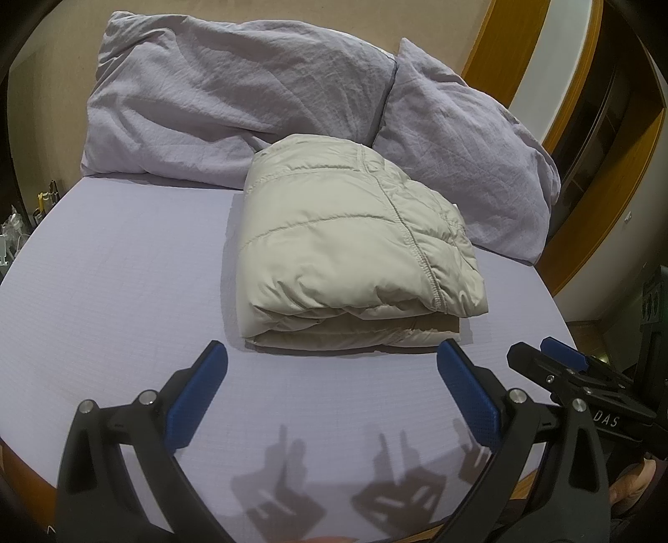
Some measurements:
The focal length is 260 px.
A string stretched from the lilac bed sheet at (125, 272) to the beige quilted puffer jacket at (351, 247) would measure 11.0in.
In this photo, of the spot at pixel (264, 205) and the spot at pixel (385, 442), the one closer to the camera is the spot at pixel (385, 442).
Measured from the camera, the beige quilted puffer jacket at (351, 247) is 8.8in away.
From where the picture was taken, the lilac bed sheet at (125, 272) is about 9.7in away.
The spot at pixel (363, 349) appears at a camera distance of 11.0in.
